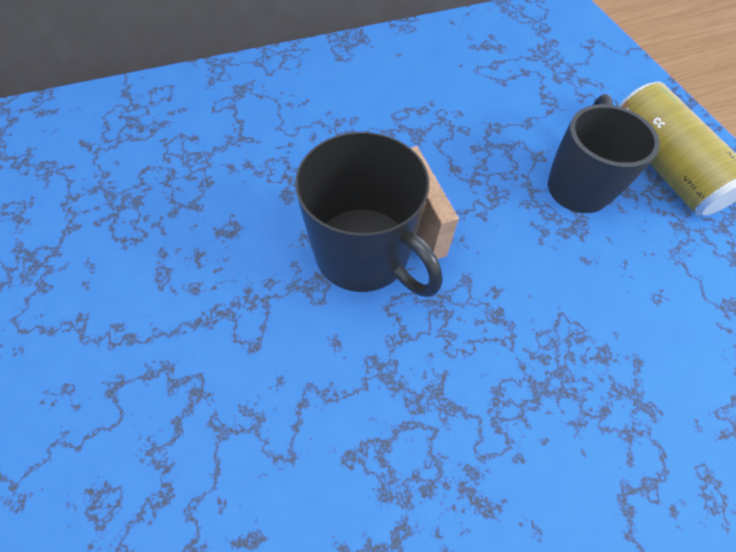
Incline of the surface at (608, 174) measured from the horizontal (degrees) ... 89°
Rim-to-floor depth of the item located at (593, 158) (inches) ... 2.5 inches
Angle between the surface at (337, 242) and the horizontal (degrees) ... 87°
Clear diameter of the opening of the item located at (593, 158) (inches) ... 2.6 inches
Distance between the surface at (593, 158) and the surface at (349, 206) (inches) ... 8.2 inches
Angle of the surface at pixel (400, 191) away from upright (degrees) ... 4°
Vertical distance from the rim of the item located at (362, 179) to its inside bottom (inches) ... 3.4 inches
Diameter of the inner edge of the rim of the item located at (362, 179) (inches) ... 3.6 inches
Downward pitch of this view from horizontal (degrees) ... 61°
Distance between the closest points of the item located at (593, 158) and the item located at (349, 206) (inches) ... 5.6 inches
